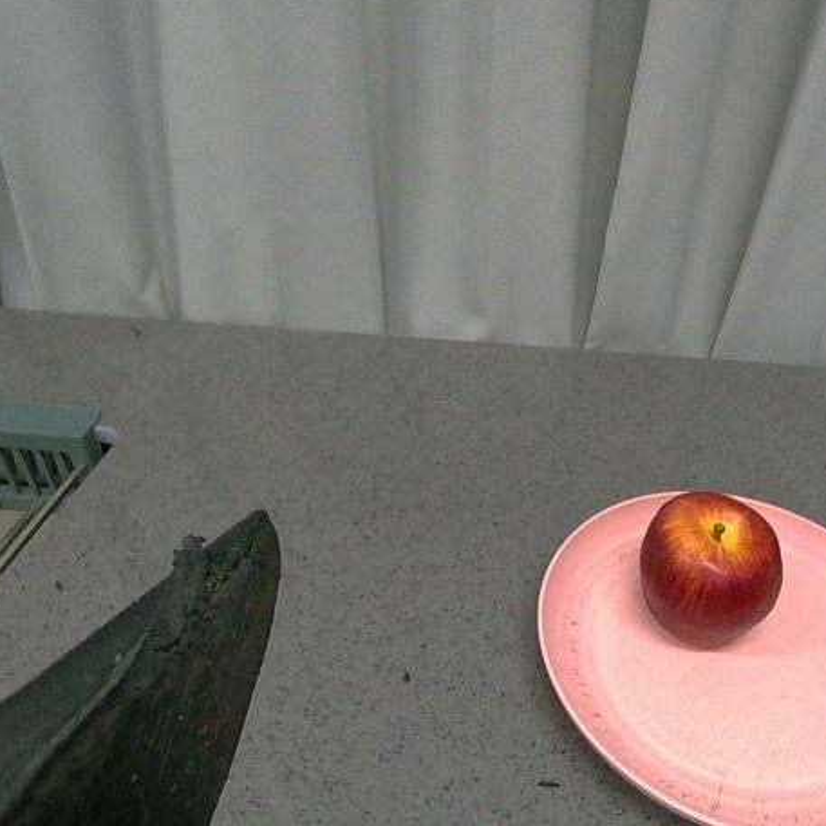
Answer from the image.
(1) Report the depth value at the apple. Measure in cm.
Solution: 38.4
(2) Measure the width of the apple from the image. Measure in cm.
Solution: 7.5
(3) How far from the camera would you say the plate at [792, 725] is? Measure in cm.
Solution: 37.6
